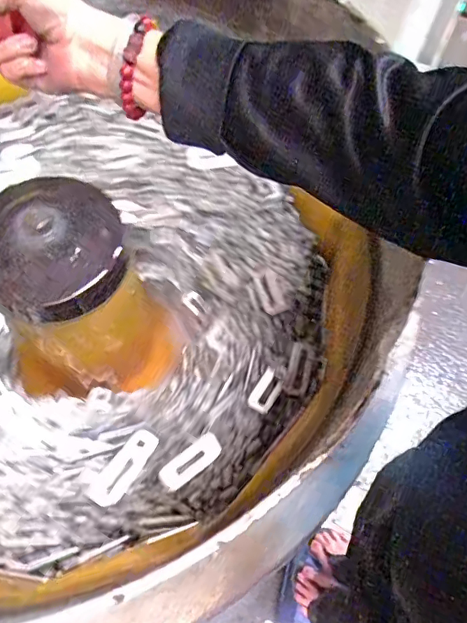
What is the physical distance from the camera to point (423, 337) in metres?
1.740

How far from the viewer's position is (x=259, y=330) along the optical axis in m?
0.616

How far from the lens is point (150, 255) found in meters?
0.746

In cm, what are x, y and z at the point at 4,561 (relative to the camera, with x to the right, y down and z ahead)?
(-21.9, 23.8, 47.2)

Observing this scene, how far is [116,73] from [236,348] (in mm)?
344

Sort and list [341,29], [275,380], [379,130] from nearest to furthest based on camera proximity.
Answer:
[379,130]
[341,29]
[275,380]

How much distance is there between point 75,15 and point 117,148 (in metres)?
0.367

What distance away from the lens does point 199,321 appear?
711 mm

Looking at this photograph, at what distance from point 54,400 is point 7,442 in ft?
0.340

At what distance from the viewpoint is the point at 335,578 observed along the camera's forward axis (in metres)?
1.172

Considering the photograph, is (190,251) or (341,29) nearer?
(341,29)

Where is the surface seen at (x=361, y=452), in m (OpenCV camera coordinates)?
(0.103, 0.113, 0.397)

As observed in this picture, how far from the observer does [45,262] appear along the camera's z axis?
496 mm

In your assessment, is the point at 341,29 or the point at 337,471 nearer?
the point at 337,471

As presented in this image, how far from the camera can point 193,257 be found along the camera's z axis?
71.3 centimetres

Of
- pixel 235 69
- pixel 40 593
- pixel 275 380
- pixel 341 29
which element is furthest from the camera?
pixel 275 380

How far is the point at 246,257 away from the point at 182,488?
305 mm

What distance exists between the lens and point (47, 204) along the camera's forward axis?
19.74 inches

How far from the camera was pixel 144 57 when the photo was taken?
13.79 inches

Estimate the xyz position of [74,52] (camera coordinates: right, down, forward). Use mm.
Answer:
(-119, -193, 367)

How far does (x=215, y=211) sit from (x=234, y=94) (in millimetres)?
362

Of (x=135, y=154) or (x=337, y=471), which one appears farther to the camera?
(x=135, y=154)

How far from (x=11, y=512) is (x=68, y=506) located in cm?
6.3
